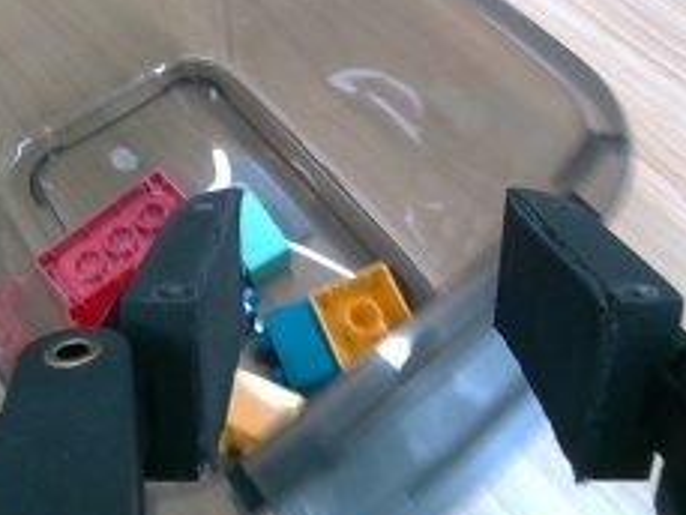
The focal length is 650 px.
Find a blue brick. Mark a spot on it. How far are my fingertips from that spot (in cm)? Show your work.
Where the fingertips would meet: at (370, 238), depth ≈ 11.2 cm
Blue brick: at (301, 345), depth ≈ 23.9 cm
Forward = object depth - fingertip depth = 23.9 - 11.2 = 12.7 cm
Right of the fingertips ≈ -1.5 cm
Down from the fingertips ≈ 4.7 cm
Total distance = √(forward² + right² + down²) = √(12.7² + (-1.5)² + 4.7²) = 13.6 cm
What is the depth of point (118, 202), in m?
0.28
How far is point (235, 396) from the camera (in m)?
0.22
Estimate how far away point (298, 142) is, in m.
0.31
